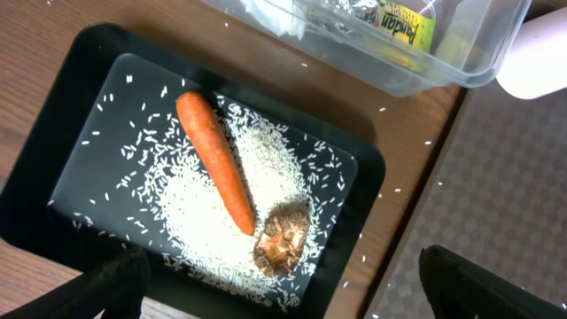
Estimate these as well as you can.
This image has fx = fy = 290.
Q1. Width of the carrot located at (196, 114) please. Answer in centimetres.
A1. Something like 2.3 centimetres.

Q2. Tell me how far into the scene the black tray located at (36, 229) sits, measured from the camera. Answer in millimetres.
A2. Maybe 242 millimetres.

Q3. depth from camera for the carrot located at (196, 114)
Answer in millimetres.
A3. About 238 millimetres.

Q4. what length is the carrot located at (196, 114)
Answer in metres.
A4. Roughly 0.134 metres.

